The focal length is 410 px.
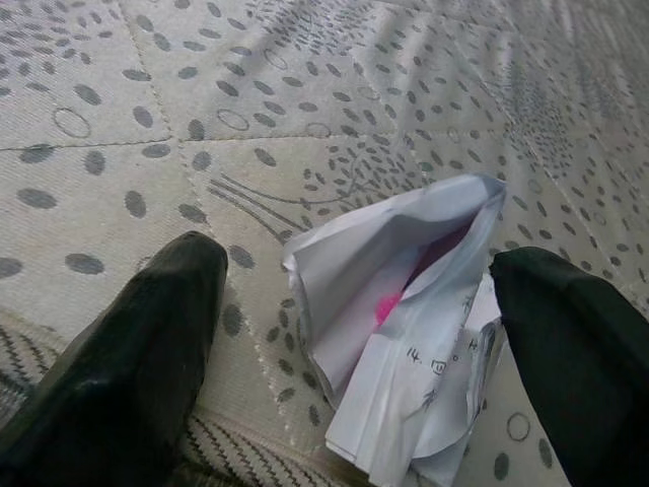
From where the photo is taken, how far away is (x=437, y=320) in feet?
0.340

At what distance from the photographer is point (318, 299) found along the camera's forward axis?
0.321 ft

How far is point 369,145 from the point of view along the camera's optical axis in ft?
0.572

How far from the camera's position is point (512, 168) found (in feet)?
0.724

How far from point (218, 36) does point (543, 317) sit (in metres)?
0.155

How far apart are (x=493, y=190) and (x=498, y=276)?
0.022m

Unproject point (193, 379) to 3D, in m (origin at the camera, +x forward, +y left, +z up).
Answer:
(0.081, 0.025, -0.027)

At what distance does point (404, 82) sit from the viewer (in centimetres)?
21.2

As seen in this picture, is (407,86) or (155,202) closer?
(155,202)

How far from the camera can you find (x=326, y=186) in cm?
15.2

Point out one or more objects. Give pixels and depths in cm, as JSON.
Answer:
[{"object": "crumpled paper", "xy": [406, 326], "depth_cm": 10.4}]

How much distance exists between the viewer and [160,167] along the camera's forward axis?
125mm

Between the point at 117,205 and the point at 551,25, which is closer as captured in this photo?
the point at 117,205

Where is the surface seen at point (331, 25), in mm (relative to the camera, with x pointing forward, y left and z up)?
(208, -4, 108)

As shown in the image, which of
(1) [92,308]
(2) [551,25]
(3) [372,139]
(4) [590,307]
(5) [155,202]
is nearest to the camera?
(4) [590,307]

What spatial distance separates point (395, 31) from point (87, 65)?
0.169 metres

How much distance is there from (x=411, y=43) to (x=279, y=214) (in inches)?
6.31

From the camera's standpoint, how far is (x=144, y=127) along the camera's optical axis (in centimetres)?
13.0
